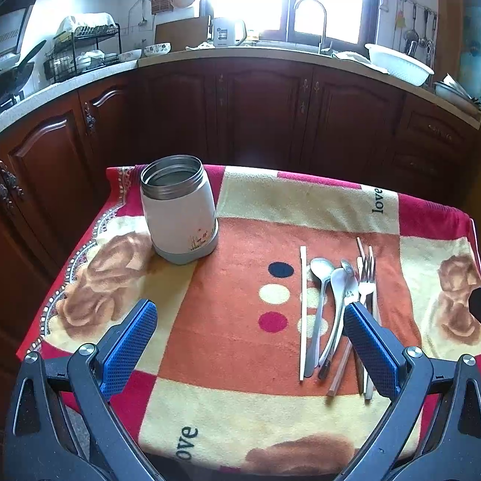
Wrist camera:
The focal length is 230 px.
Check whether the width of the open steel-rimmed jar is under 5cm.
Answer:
no
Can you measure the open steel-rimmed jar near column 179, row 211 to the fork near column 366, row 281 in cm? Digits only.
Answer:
28.0
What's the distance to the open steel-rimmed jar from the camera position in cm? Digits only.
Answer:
26.1
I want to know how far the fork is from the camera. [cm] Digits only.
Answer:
30.8
